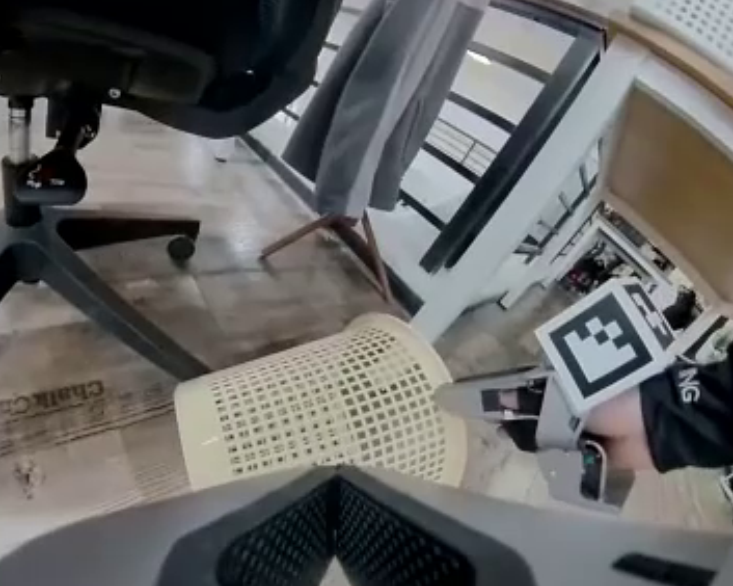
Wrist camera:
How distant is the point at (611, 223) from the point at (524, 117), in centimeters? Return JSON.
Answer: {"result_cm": 200.7}
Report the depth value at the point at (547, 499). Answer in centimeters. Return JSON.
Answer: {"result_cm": 61.4}
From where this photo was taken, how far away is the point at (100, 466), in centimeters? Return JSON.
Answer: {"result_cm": 26.8}
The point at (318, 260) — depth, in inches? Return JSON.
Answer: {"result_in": 35.8}
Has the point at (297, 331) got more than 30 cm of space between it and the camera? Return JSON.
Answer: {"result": true}
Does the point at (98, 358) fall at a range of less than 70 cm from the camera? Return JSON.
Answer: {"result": true}
